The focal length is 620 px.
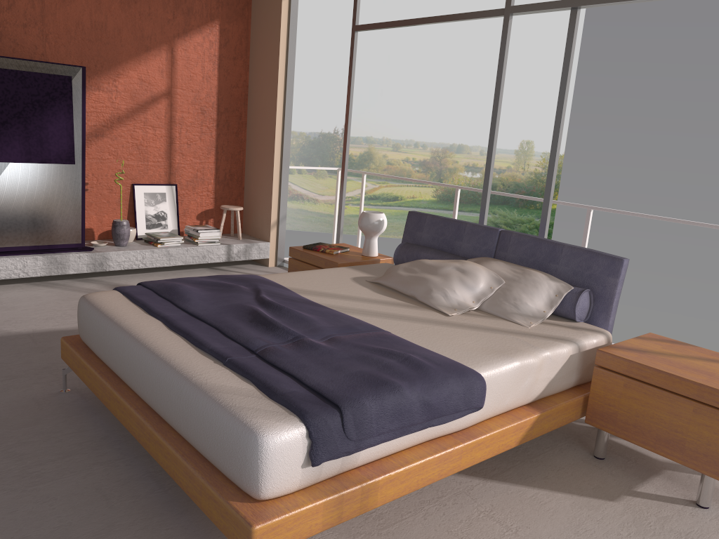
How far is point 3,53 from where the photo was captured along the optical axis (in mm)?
5226

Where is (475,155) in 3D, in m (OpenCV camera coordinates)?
(4.31, -4.25, 23.21)

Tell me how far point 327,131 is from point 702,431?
69.7 ft

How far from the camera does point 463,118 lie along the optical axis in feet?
75.2

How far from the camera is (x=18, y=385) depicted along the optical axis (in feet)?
11.1

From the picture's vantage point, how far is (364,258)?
15.5 feet

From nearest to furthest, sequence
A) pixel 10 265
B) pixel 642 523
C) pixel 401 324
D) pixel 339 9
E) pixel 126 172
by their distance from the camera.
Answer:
pixel 642 523 → pixel 401 324 → pixel 10 265 → pixel 126 172 → pixel 339 9

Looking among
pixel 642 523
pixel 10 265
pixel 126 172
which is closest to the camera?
pixel 642 523

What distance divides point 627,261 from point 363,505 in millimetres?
2096

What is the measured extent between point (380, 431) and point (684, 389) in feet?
4.70

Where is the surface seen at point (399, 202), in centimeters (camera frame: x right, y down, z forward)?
(153, -254, 2355)

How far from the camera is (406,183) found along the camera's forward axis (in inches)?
921

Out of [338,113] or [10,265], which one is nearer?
[10,265]

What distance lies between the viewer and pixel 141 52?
595 cm

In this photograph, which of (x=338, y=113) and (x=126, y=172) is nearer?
(x=126, y=172)

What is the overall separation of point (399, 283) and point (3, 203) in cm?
346

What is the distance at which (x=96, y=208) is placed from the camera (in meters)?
5.99

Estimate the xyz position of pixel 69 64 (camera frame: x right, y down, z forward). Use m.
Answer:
(-2.43, -1.72, 5.22)

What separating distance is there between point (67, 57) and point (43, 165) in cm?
108

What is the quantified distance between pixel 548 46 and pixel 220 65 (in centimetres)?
1889

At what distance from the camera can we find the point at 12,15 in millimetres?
5205

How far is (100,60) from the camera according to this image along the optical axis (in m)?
5.73

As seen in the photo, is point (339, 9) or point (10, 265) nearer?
point (10, 265)
